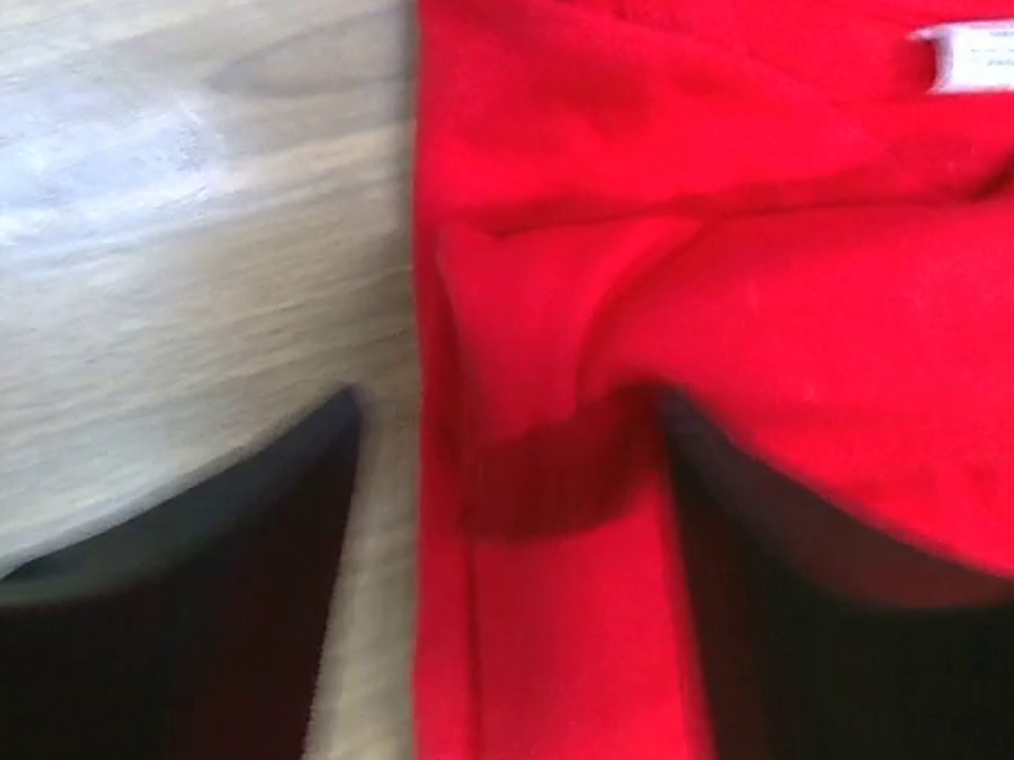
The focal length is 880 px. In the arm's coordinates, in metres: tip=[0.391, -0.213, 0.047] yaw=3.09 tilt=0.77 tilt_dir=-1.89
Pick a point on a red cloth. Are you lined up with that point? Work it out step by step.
Red cloth: pixel (972, 311)
Where the gripper would land if lowered straight down: (494, 388)
Gap right in the picture ≈ 0.093 m
Gap up in the picture ≈ 0.012 m
Picture right, in the arm's axes = (cos(yaw), sin(yaw)) = (cos(3.09), sin(3.09)) = (-0.999, 0.052)
Picture up, in the arm's axes = (-sin(yaw), cos(yaw)) = (-0.052, -0.999)
Move = gap right * picture right + gap up * picture up = 0.093 * (-0.999, 0.052) + 0.012 * (-0.052, -0.999) = (-0.094, -0.007) m
New position = tip + move = (0.391, -0.213) + (-0.094, -0.007) = (0.297, -0.220) m
Distance to move = sqrt((-0.094)^2 + (-0.007)^2) = 0.094 m
Lined up (within 0.02 m)? 0.094 >= 0.02, so no
